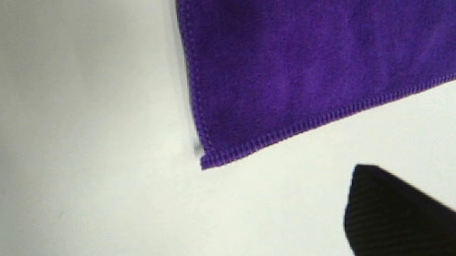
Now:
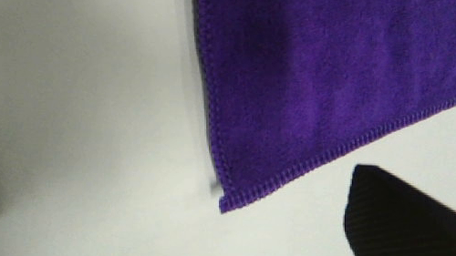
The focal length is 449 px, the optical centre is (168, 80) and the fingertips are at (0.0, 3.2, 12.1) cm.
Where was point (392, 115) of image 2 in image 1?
[362, 95]
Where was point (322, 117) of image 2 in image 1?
[294, 92]
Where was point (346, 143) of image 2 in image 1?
[317, 117]
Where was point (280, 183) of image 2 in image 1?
[255, 148]
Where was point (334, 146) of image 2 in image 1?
[306, 119]
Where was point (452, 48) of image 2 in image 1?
[417, 37]
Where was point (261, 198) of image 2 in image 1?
[238, 159]
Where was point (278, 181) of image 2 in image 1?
[254, 146]
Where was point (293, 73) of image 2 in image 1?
[264, 51]
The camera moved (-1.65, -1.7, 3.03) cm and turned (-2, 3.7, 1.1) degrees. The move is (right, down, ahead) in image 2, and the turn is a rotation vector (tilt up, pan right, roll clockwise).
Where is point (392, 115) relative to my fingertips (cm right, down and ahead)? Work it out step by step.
Same point in image 1: (362, 95)
Lens distortion: small
Without the rotation = (362, 95) rotated by (2, -3.7, -1.1) degrees = (329, 76)
Parallax in x = 329 - 392 = -63 px
Pixels from centre = 329 - 168 = 161 px
Depth = (focal length * move right - pixels from centre * move ahead) / parallax = (449 * (-1.65) - 161 * 3.03) / (-63) = (-740.85 - 487.83) / (-63) = -1228.68 / (-63) = 19.5 cm
Right of the camera = (x - centre x) * depth / focal length = (392 - 168) * 19.5 / 449 = 9.7 cm
Down from the camera = (y - centre y) * depth / focal length = (115 - 80) * 19.5 / 449 = 1.5 cm
From the fingertips = (right, down, depth) - fingertips = (9.7, 1.5, 19.5) - (0.0, 3.2, 12.1) = (9.7, -1.7, 7.4) cm
Is that point where the fingertips would close? no
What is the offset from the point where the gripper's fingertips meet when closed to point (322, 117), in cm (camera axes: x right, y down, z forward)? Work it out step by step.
Same point in image 1: (294, 92)
Lens distortion: small
Without the rotation = (294, 92) rotated by (2, -3.7, -1.1) degrees = (263, 74)
Parallax in x = 263 - 322 = -59 px
Pixels from centre = 263 - 168 = 95 px
Depth = (focal length * move right - pixels from centre * move ahead) / parallax = (449 * (-1.65) - 95 * 3.03) / (-59) = (-740.85 - 287.85) / (-59) = -1028.7 / (-59) = 17.4 cm
Right of the camera = (x - centre x) * depth / focal length = (322 - 168) * 17.4 / 449 = 6.0 cm
Down from the camera = (y - centre y) * depth / focal length = (117 - 80) * 17.4 / 449 = 1.4 cm
From the fingertips = (right, down, depth) - fingertips = (6.0, 1.4, 17.4) - (0.0, 3.2, 12.1) = (6.0, -1.8, 5.3) cm
Is that point where the fingertips would close? no
